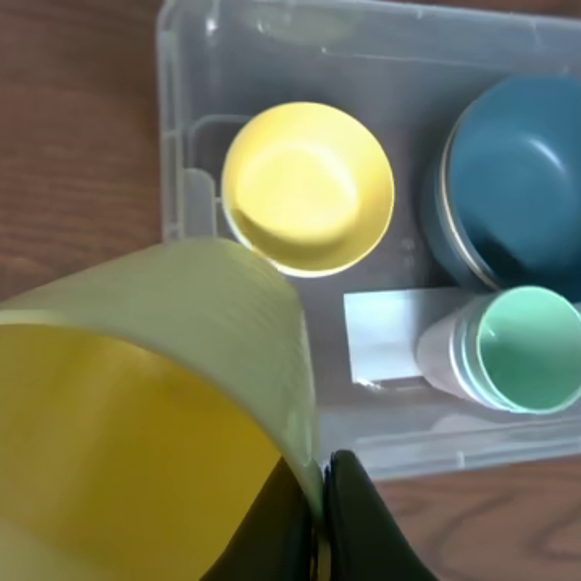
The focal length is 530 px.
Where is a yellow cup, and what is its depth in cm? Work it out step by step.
Position in the image: (309, 175)
Opposite edges: (237, 138), (379, 238)
Size in the image = √((379 - 237)² + (238 - 138)²) = 174 px
Real size ≈ 11.9 cm
Depth = focal length · real size / size in the image = 530 · 11.9 / 174 = 36.2 cm
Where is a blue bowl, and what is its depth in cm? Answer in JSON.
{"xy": [538, 208], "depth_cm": 42.7}
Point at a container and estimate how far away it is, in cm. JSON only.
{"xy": [391, 62], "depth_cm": 36.4}
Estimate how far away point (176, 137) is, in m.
0.274
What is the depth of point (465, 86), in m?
0.398
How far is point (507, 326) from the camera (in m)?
0.374
